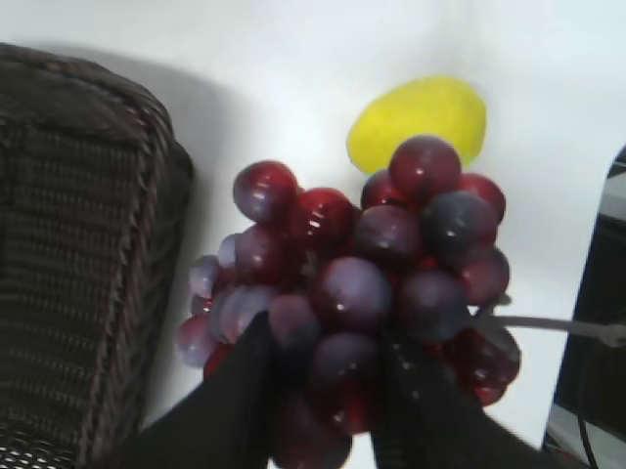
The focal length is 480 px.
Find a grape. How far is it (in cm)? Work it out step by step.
Location: (352, 284)
Edges: (321, 274), (384, 318)
Span in the image = sqrt((384 - 321)^2 + (318 - 274)^2) = 77 px
Real span ≈ 1.7 cm
Distance = focal length * real span / span in the image = 480 * 1.7 / 77 = 10.6 cm
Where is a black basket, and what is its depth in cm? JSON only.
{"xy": [68, 255], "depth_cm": 38.5}
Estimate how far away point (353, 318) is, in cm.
10.1
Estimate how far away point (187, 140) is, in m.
0.372
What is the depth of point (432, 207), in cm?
12.0
